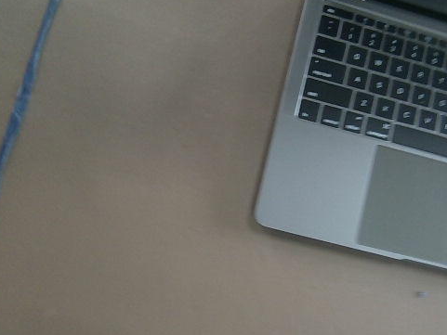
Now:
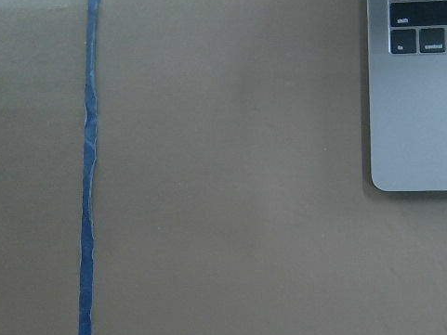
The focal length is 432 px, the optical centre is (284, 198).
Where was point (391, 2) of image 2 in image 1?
[307, 76]
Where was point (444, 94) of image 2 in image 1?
[329, 161]
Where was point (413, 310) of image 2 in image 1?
[259, 330]
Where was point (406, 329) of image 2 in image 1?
out of view
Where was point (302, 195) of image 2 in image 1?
[194, 211]
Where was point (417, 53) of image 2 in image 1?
[317, 123]
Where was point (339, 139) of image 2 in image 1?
[238, 173]
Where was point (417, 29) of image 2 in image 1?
[322, 104]
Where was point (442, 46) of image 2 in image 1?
[337, 123]
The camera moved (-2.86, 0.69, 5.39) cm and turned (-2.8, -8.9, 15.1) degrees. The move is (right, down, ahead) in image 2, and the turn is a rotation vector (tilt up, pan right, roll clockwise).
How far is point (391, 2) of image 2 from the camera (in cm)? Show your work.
Same point in image 1: (307, 76)
Lens distortion: small
Without the rotation = (307, 76) rotated by (2.8, 8.9, -15.1) degrees = (339, 40)
Shift in x = 339 - 391 = -52 px
Pixels from centre = 339 - 284 = 55 px
Depth = (focal length * move right - pixels from centre * move ahead) / shift = (432 * (-2.86) - 55 * 5.39) / (-52) = (-1235.52 - 296.45) / (-52) = -1531.97 / (-52) = 29.5 cm
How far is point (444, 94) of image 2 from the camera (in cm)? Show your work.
Same point in image 1: (329, 161)
Lens distortion: small
Without the rotation = (329, 161) rotated by (2.8, 8.9, -15.1) degrees = (384, 119)
Shift in x = 384 - 444 = -60 px
Pixels from centre = 384 - 284 = 100 px
Depth = (focal length * move right - pixels from centre * move ahead) / shift = (432 * (-2.86) - 100 * 5.39) / (-60) = (-1235.52 - 539) / (-60) = -1774.52 / (-60) = 29.6 cm
